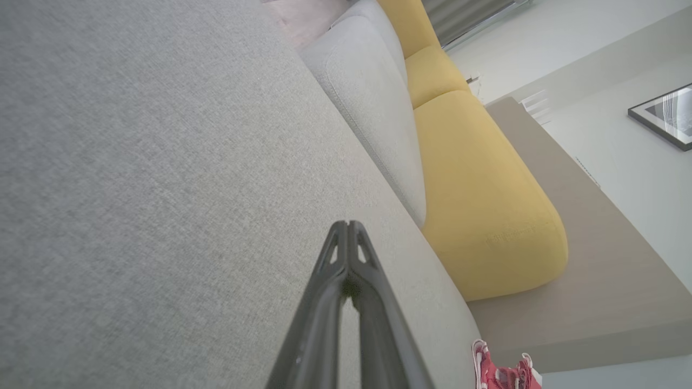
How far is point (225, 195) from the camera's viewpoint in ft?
0.576

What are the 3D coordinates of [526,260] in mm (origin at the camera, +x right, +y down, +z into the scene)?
(508, 154, 732)

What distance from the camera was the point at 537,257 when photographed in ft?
2.378

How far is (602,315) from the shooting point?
698 millimetres

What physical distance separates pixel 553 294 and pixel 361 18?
1.367 metres

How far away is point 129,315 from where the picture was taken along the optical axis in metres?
0.117

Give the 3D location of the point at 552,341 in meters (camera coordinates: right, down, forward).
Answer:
(0.591, 0.388, 0.730)

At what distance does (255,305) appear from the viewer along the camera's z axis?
0.551 feet

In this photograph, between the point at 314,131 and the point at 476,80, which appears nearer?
the point at 314,131

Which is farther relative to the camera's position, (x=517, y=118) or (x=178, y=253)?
(x=517, y=118)

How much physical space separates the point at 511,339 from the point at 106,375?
973mm

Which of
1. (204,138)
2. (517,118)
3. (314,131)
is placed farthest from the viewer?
(517,118)

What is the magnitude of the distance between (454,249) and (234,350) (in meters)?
0.736

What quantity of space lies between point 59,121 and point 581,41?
2500 millimetres

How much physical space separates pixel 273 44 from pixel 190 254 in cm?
28.5

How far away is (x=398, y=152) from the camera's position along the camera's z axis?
71.6cm

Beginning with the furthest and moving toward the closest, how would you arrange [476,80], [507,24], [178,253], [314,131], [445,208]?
1. [507,24]
2. [476,80]
3. [445,208]
4. [314,131]
5. [178,253]

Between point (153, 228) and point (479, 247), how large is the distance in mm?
782

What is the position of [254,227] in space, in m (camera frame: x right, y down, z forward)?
(-0.064, 0.015, 0.186)

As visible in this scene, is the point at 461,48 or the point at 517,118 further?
the point at 461,48

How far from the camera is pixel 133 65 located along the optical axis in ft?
0.508

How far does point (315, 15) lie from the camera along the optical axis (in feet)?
5.838

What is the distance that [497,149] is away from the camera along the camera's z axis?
37.79 inches
